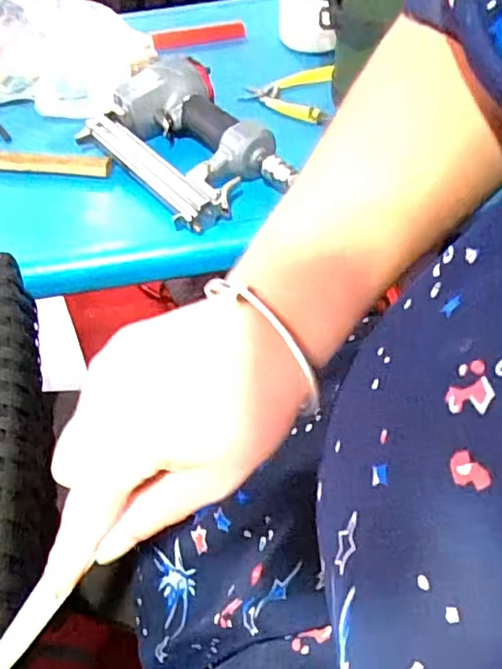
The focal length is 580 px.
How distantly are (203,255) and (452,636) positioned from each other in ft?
1.506

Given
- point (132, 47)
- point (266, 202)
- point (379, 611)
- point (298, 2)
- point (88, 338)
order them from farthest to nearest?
point (88, 338) → point (132, 47) → point (298, 2) → point (266, 202) → point (379, 611)

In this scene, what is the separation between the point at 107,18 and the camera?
76.7 centimetres

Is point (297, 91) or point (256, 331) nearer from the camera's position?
point (256, 331)

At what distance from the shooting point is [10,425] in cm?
32.4

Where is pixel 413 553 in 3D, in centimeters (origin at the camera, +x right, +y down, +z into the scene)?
(4.3, 5.8, 15.3)

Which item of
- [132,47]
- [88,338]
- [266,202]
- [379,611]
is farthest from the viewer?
[88,338]

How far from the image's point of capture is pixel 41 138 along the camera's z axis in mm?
708

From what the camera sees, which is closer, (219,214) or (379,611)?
(379,611)

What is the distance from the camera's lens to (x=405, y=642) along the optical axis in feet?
0.471

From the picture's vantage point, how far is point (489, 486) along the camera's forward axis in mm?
145

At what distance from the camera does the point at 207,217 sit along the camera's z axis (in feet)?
1.812

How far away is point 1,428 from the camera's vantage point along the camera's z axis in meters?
0.318

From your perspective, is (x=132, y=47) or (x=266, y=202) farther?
(x=132, y=47)

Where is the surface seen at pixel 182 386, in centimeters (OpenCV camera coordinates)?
(-2.9, 2.2, 24.0)

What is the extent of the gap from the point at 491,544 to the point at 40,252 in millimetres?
653

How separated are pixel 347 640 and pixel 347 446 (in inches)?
2.33

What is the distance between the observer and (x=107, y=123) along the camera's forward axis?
2.094 ft

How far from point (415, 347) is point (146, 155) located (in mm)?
490

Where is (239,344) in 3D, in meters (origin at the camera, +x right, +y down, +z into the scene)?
(-0.005, 0.004, 0.231)

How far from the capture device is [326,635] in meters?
0.227

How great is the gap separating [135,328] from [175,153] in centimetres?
48.6

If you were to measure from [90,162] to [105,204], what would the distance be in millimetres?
47
